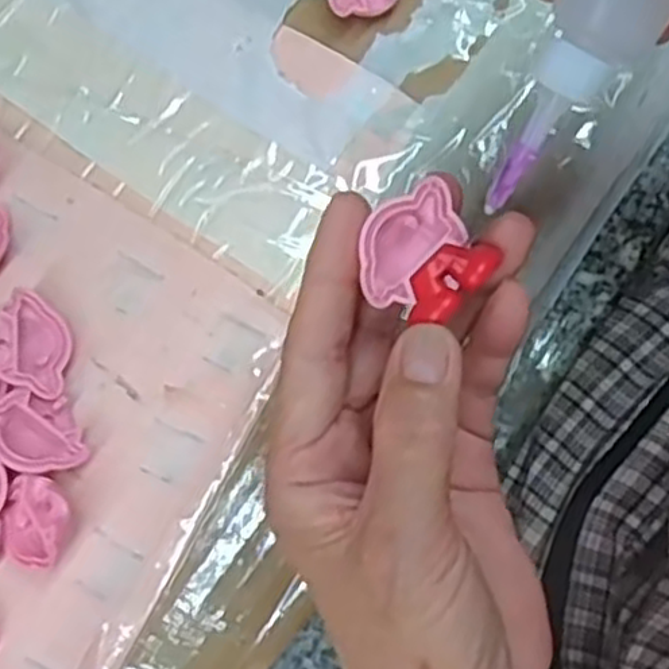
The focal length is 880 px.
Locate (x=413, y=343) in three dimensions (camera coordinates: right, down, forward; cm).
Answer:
(2.0, 0.2, 22.5)

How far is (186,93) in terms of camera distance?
323 millimetres

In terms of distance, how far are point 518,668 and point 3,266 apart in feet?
0.709

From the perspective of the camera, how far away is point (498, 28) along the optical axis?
0.327 meters

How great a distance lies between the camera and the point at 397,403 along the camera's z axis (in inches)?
8.66

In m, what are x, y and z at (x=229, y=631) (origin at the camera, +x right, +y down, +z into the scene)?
(-0.034, 0.097, 0.289)

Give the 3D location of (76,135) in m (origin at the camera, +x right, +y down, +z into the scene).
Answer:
(-0.095, -0.074, 0.321)

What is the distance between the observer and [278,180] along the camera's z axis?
31.5 centimetres

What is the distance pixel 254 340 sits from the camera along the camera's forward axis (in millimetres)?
308

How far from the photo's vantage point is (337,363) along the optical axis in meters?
0.242

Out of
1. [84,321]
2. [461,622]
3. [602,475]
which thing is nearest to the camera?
[461,622]

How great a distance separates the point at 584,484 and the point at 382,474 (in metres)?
0.161

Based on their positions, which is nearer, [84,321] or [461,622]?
[461,622]

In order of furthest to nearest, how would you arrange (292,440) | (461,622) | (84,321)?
(84,321)
(292,440)
(461,622)

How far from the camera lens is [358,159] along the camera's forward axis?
0.320m

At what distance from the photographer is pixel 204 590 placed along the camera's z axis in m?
0.292

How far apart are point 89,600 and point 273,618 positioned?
0.061 metres

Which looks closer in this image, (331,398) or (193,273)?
(331,398)

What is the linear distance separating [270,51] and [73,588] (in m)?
0.203

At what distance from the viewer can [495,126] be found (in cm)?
32.4

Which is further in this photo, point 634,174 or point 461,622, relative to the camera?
point 634,174

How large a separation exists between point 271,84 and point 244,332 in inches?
3.67

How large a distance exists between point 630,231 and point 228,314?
149 mm
